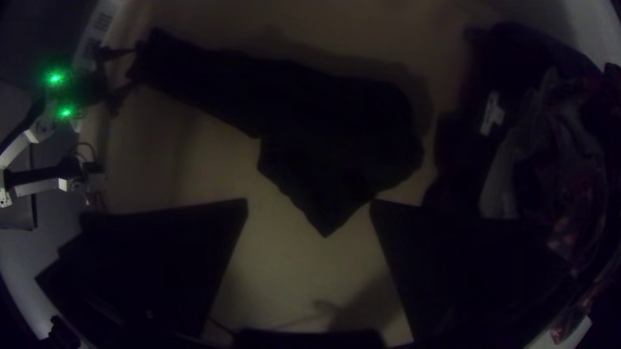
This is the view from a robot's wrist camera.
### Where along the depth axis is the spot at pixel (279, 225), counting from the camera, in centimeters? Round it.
30 centimeters

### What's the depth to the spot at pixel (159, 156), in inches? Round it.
14 inches

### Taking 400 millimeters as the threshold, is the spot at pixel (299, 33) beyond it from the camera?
no

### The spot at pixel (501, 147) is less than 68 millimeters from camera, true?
no

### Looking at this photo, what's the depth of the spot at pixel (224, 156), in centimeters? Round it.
31 centimeters

